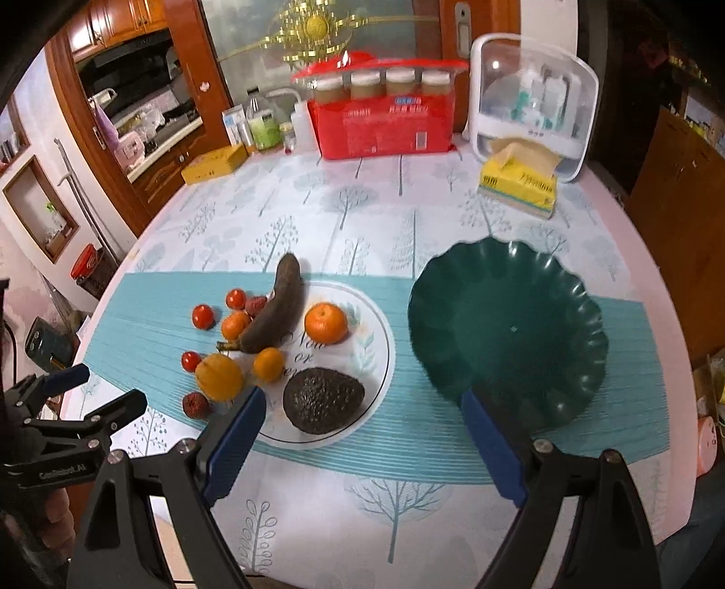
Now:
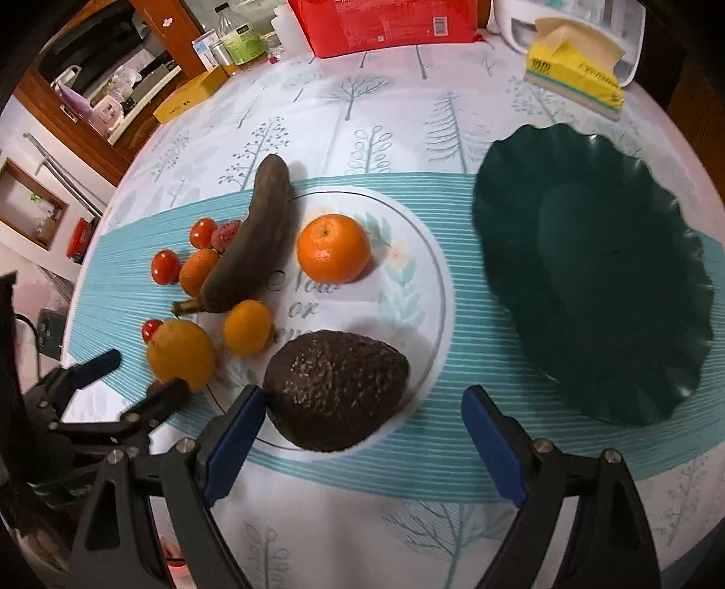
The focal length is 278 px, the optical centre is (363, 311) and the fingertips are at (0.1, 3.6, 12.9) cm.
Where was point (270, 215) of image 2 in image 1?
[287, 296]
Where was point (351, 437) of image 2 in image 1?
[328, 429]
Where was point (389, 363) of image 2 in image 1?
[352, 384]
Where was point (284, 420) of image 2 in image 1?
[293, 413]
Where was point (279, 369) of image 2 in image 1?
[293, 385]
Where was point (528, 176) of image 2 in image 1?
[454, 279]
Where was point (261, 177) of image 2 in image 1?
[282, 270]
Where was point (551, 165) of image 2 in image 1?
[474, 267]
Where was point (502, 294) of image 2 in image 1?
[419, 353]
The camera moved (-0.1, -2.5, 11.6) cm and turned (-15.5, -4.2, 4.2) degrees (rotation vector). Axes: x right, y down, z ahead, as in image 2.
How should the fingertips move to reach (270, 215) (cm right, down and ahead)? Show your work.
In image 1: (287, 296)
Lens distortion: too large to triangulate
Estimated depth ≈ 17.9 cm
Right of the camera ≈ -6.6 cm
Down from the camera ≈ -6.8 cm
Offset = (right, down, depth) - fingertips = (-6.6, -6.8, 17.9) - (0.1, 3.6, 12.9) = (-6.7, -10.4, 5.0) cm
If I closed now, would that point be between the fingertips? no
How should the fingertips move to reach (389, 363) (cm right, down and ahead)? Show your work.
In image 1: (352, 384)
Lens distortion: small
Corrected for the turn = (352, 384) rotated by (15.5, 4.2, -4.2) degrees = (375, 307)
Shift in y = 307 - 363 = -56 px
Pixels from centre = 307 - 311 = -4 px
Depth = (focal length × move down - pixels from centre × move ahead) / shift = (278 × (-2.5) - (-4) × 11.6) / (-56) = (-695 - (-46.4)) / (-56) = -648.6 / (-56) = 11.6 cm
Right of the camera = (x - centre x) × depth / focal length = (389 - 363) × 11.6 / 278 = 1.1 cm
Down from the camera = (y - centre y) × depth / focal length = (363 - 311) × 11.6 / 278 = 2.2 cm
Offset = (right, down, depth) - fingertips = (1.1, 2.2, 11.6) - (0.1, 3.6, 12.9) = (1.0, -1.4, -1.3) cm
If I closed now, would that point be between the fingertips? maybe
